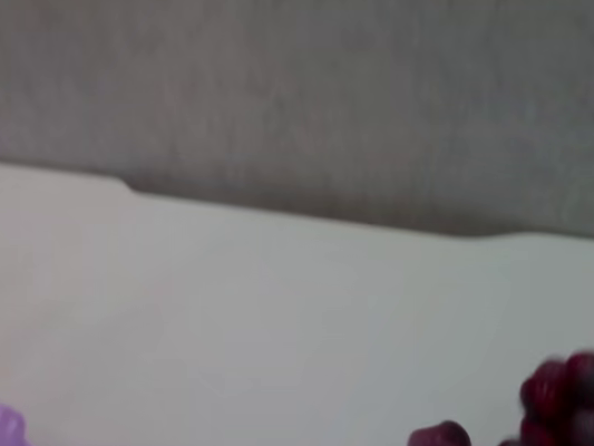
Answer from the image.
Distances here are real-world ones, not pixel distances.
**distance from the spot at (301, 409) to the spot at (377, 333)? Use a full sentence.**
Taking depth into account, the spot at (301, 409) and the spot at (377, 333) are 3.0 inches apart.

**Work out how far the spot at (563, 3) is from the spot at (523, 314). Use a full sentence.**
The estimated distance from the spot at (523, 314) to the spot at (563, 3) is 8.0 inches.

**The spot at (1, 30) from the spot at (519, 185), distance? Use a full sentence.**
The spot at (519, 185) lies at a distance from the spot at (1, 30) of about 20.3 inches.

**What's the distance to the spot at (563, 3) from the camera position? Use a full sentence.**
The spot at (563, 3) sits 17.1 inches from the camera.

**Measured from the camera, is the spot at (301, 409) farther than the spot at (110, 245)? (yes/no)**
no

**please estimate depth for the spot at (377, 333)
Use a full sentence.**
The spot at (377, 333) lies at roughly 17.4 inches from the camera.

**Can you see whether the spot at (519, 185) or the spot at (1, 30) is farther from the camera? Use a full sentence.**
Of the spot at (519, 185) and the spot at (1, 30), the one farther from the camera is the spot at (1, 30).

